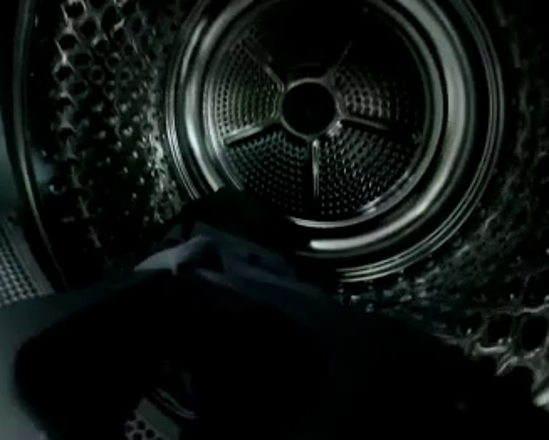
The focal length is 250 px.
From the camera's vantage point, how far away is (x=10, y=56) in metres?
0.123

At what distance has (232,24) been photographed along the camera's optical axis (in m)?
0.390

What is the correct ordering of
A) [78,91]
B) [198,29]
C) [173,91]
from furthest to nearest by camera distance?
1. [173,91]
2. [198,29]
3. [78,91]

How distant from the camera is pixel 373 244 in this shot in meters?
0.456

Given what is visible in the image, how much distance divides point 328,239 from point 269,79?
12.12 inches

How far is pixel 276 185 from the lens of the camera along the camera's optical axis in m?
0.506

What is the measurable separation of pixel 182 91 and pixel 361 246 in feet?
1.459

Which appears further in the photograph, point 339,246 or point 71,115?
point 339,246

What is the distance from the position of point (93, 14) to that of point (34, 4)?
0.117 meters

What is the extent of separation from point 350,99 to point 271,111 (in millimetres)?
140

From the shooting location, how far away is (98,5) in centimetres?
21.0

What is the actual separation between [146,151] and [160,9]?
286 mm

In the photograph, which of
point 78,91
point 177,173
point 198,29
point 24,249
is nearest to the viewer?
point 24,249

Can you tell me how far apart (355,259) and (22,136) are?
52.5 centimetres

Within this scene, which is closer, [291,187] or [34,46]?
[34,46]

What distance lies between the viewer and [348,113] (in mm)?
414

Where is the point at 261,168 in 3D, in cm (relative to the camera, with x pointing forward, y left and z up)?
(50.2, 2.4, 9.9)

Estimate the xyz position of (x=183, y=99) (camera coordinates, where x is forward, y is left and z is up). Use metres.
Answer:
(0.455, 0.175, 0.243)

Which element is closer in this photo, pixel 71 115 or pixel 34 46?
pixel 34 46

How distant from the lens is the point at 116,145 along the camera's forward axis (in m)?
0.369

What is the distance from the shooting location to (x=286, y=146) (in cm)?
46.9

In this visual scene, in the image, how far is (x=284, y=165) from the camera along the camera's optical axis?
484 mm

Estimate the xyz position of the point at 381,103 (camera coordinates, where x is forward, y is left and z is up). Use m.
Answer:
(0.395, -0.183, 0.172)
